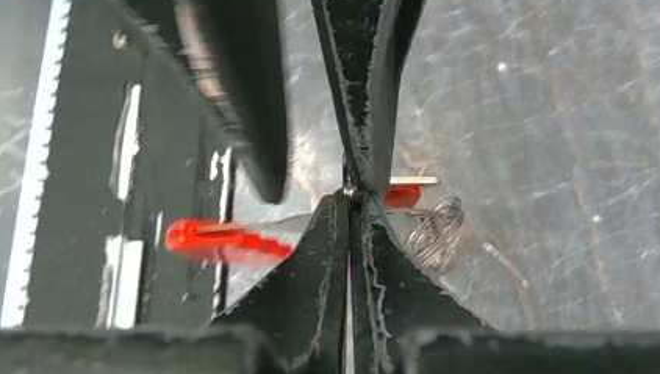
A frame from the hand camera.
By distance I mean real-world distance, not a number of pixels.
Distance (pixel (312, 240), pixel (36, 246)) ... 34.3 cm
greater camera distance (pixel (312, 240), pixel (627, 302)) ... pixel (627, 302)
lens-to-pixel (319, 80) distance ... 41.6 cm
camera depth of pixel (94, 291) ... 40.3 cm
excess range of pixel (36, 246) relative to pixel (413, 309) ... 32.6 cm
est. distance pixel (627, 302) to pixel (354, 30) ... 32.1 cm
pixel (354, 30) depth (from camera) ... 11.1 cm
